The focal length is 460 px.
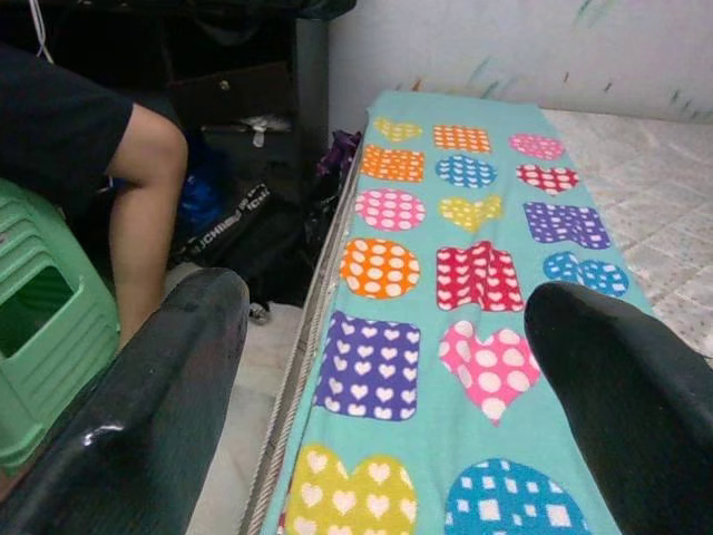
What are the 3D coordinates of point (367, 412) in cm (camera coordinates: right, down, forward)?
(0.6, 15.5, 48.0)

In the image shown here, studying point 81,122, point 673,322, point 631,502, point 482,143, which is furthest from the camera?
point 482,143

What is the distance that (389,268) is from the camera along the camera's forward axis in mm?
676

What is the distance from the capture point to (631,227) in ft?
2.677

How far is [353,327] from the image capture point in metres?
0.577

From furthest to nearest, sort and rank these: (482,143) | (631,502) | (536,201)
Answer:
(482,143) → (536,201) → (631,502)

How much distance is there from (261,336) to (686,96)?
135.1cm

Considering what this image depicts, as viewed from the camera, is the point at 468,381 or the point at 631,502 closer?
the point at 631,502

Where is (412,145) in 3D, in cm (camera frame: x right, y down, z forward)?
(11.6, -27.2, 102.0)

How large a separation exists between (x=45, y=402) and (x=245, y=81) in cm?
74.4

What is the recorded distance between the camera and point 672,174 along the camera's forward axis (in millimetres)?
1006

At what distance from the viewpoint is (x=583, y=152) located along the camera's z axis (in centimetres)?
107.1

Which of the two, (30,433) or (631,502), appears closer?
(631,502)

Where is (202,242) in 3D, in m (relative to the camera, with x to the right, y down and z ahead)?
(-0.429, -0.065, 1.223)

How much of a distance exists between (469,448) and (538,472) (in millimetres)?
67

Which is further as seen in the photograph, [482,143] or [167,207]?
[482,143]

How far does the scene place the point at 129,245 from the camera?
33.31 inches

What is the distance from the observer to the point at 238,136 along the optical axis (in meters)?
1.122

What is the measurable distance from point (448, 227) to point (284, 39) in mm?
551

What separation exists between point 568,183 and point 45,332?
3.290 ft

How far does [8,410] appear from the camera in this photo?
68.7cm

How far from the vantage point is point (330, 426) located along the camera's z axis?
1.520ft

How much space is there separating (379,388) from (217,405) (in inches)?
17.28
